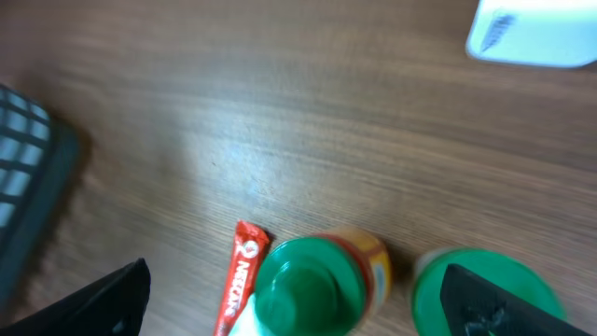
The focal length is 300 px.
Which way should I jog the tool to line it up with the green-lidded jar at x=505, y=272, left or right?
Answer:
Going by the photo, right.
How far does the hand need to go straight ahead to be even with the bottle at x=324, y=276?
Answer:
2.6 centimetres ahead.
Test item: indicate whether the bottle at x=324, y=276 is located left or right of the gripper.
Answer:
It's right for the bottle at x=324, y=276.
How far in front of the end effector tip, along its axis, is the green-lidded jar at x=505, y=272?
Answer:
I'd say 4.3 centimetres.
